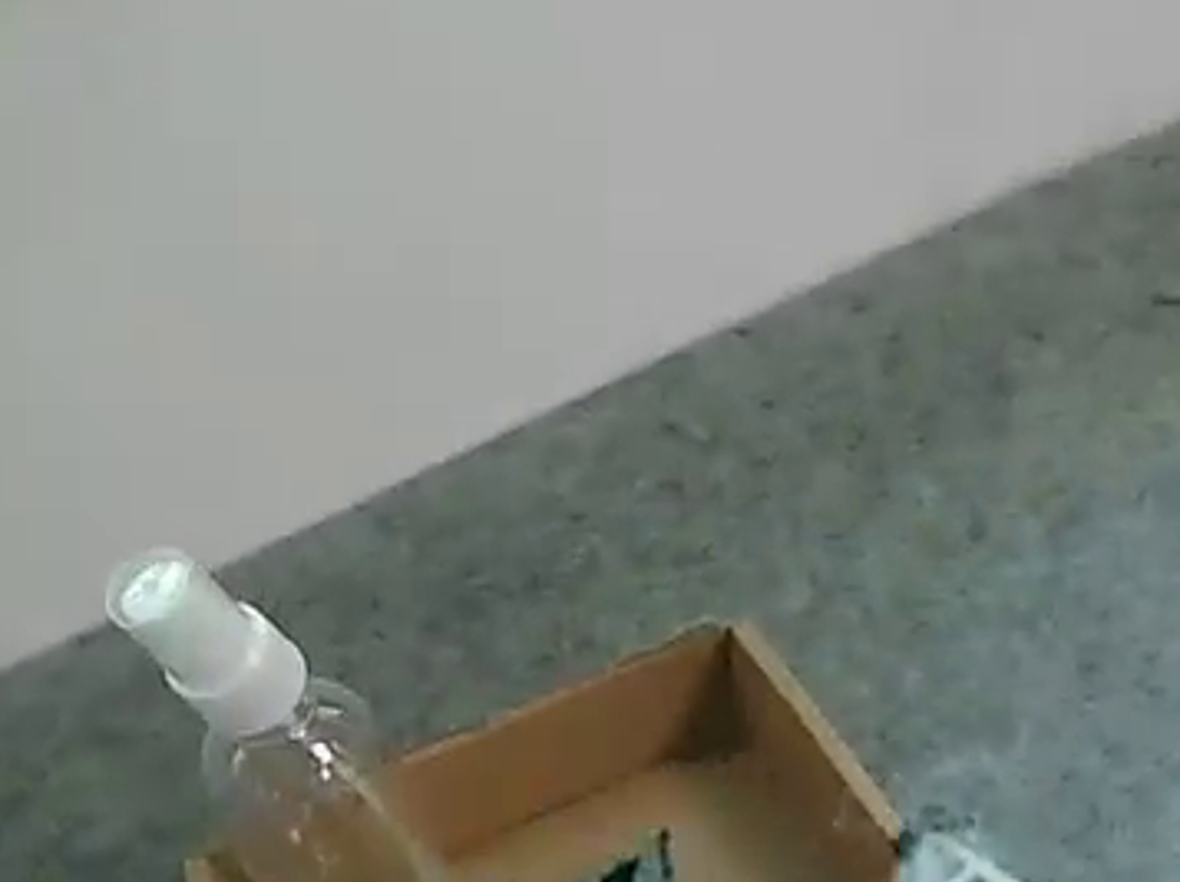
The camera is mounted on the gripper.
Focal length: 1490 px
Someone facing the camera is told to glance toward the bottle at (342, 880). With 12 o'clock straight ahead, should they glance nearer 9 o'clock or 3 o'clock?
3 o'clock
To tow the white pump cap at (226, 659) toward the nearer side edge of the picture, do you pull it right?
No
